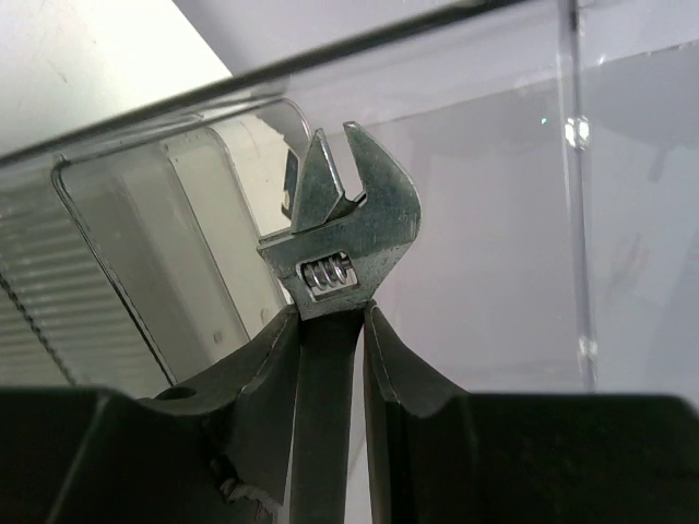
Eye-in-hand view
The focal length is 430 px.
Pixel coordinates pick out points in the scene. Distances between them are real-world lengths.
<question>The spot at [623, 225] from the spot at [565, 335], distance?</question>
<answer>Around 13.9 cm</answer>
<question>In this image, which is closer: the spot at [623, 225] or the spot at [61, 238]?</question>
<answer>The spot at [61, 238]</answer>
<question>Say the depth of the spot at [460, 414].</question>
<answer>Around 3.4 cm</answer>
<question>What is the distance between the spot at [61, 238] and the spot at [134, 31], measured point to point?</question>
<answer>Around 22.8 cm</answer>
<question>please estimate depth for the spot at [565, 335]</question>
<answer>Around 45.8 cm</answer>
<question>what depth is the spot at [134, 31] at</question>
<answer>Around 37.1 cm</answer>
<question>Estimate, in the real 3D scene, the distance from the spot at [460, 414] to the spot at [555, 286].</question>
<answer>Around 49.6 cm</answer>
